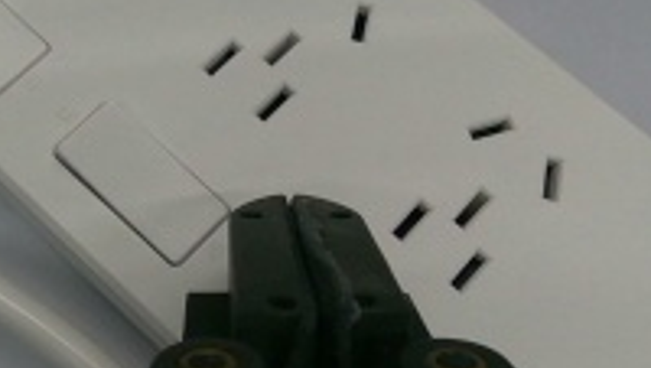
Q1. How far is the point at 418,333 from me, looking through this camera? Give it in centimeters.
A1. about 8.1cm

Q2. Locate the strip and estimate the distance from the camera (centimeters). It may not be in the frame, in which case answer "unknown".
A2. 528,187, 12.7cm

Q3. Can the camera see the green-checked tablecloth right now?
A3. no

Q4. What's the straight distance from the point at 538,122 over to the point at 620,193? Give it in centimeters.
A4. about 1.9cm

